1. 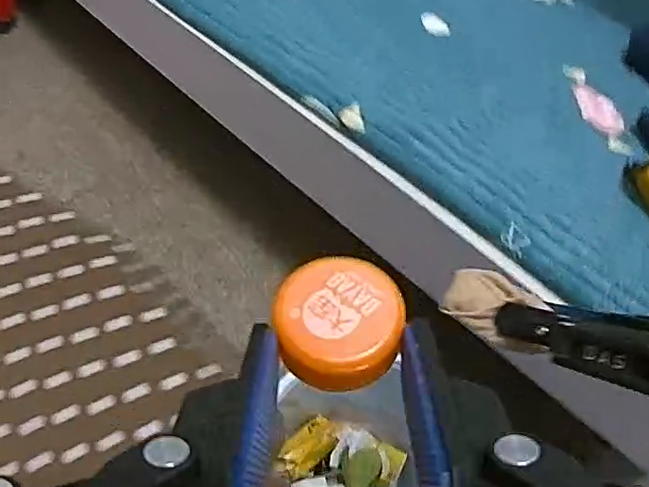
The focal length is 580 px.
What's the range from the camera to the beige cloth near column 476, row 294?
About 31.7 centimetres.

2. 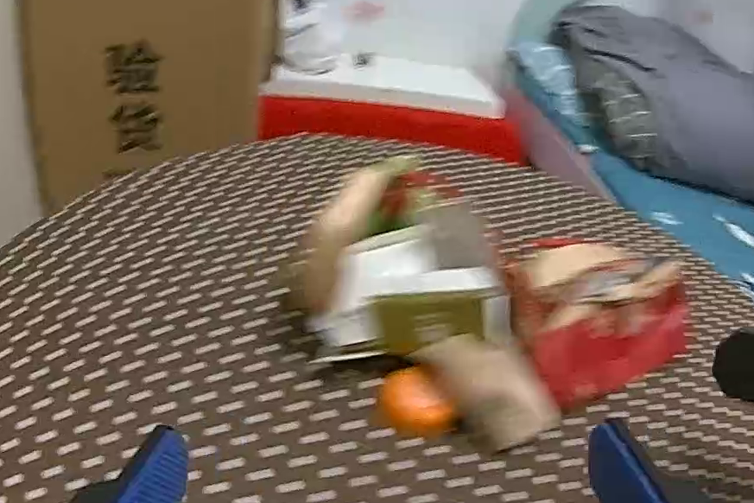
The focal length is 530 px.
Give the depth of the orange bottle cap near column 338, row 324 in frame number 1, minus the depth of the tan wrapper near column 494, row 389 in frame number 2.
-7.5 centimetres.

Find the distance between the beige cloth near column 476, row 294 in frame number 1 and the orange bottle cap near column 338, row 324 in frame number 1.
About 21.2 centimetres.

